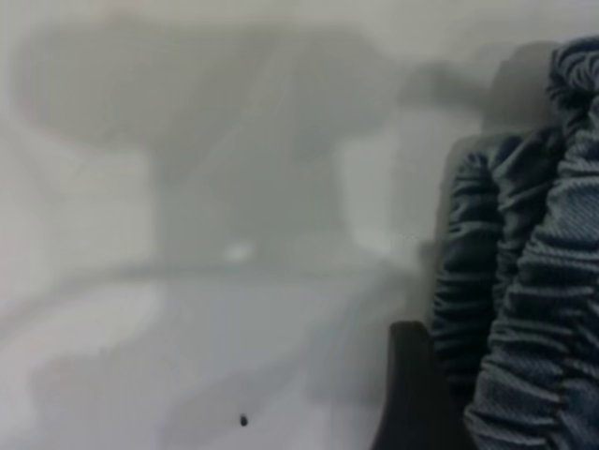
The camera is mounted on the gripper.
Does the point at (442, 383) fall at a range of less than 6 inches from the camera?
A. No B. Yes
B
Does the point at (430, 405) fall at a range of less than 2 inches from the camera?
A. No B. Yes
A
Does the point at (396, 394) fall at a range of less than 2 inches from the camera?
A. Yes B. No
B
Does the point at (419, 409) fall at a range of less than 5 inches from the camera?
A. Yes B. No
A
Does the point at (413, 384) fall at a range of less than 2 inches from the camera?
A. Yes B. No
B
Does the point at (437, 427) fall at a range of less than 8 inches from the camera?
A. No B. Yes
B
